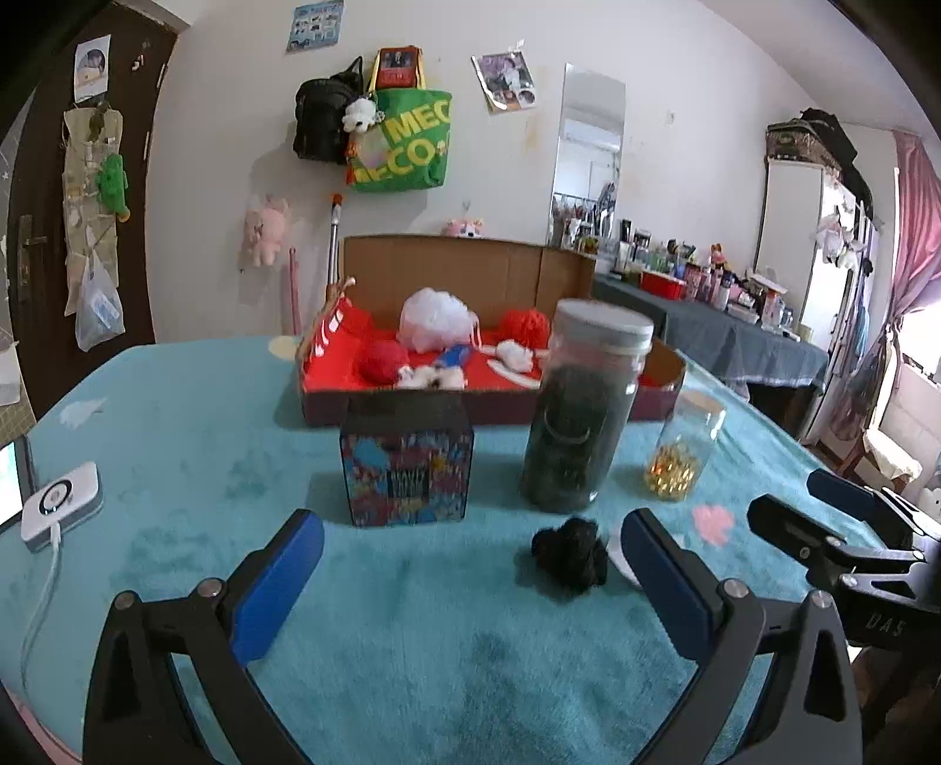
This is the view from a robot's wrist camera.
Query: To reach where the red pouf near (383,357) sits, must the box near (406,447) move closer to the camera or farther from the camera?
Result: farther
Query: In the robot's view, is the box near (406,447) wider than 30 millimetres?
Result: Yes
